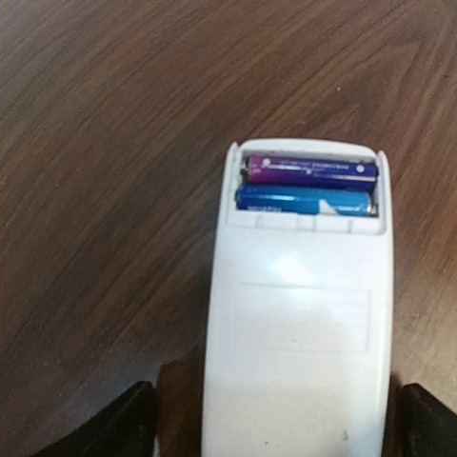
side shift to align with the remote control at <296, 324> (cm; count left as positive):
-0.5
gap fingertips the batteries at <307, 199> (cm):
6.6
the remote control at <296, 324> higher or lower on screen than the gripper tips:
higher
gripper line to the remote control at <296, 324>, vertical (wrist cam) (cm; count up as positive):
2.9
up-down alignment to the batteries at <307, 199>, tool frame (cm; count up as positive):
5.7
